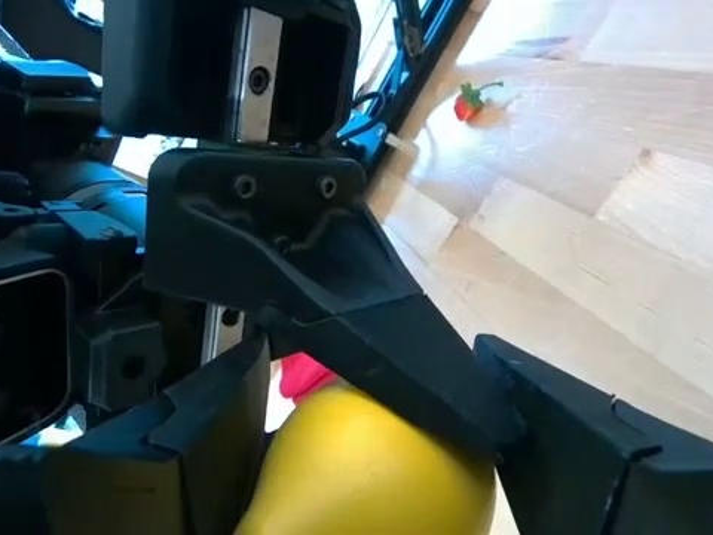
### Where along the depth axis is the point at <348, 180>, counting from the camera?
12.4 centimetres.

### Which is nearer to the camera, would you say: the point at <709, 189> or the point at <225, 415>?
The point at <225, 415>.

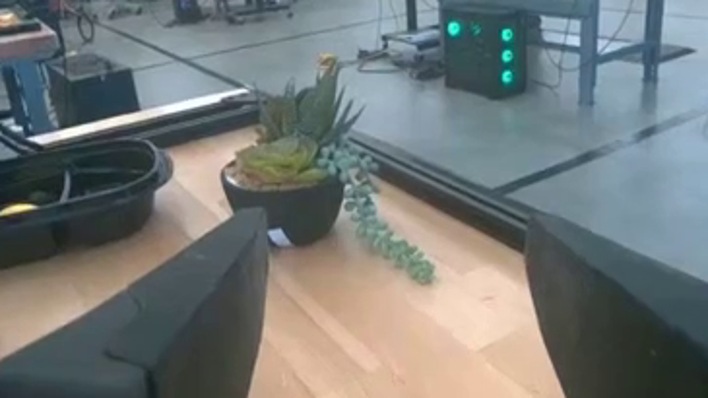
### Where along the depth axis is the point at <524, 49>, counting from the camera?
308.9 centimetres.

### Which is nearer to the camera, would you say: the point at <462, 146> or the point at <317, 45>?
The point at <462, 146>.

